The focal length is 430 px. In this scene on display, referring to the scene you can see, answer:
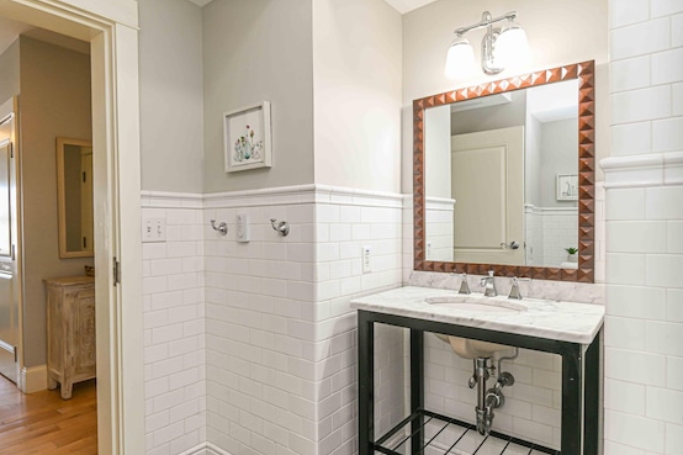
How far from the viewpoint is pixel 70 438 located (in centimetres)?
240

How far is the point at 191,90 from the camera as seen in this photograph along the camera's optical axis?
6.84 feet

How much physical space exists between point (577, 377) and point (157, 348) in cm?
165

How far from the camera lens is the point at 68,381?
9.52ft

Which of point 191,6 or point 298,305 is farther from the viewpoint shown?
point 191,6

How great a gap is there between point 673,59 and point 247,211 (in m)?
1.54

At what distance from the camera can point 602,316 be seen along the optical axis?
152cm

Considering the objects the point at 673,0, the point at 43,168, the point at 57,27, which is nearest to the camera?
the point at 673,0

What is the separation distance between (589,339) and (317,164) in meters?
1.09

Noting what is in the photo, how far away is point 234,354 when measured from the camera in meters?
2.01

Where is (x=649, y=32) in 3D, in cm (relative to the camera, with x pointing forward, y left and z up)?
(115, -79, 50)

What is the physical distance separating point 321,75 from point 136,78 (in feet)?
2.64

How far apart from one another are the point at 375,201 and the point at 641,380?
120cm

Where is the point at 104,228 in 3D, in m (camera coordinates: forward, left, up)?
(1.82, 1.02, 0.00)

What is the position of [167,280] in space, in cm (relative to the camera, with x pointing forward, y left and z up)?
(197, 81, -24)

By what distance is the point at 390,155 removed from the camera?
217 cm

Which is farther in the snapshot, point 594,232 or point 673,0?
point 594,232

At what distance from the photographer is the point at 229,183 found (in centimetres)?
202

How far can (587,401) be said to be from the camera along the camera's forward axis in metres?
1.60

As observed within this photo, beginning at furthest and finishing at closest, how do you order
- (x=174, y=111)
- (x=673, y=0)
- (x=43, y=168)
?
(x=43, y=168)
(x=174, y=111)
(x=673, y=0)

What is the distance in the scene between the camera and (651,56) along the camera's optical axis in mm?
1150

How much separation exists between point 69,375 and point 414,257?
2510mm

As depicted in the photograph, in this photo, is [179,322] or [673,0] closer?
[673,0]
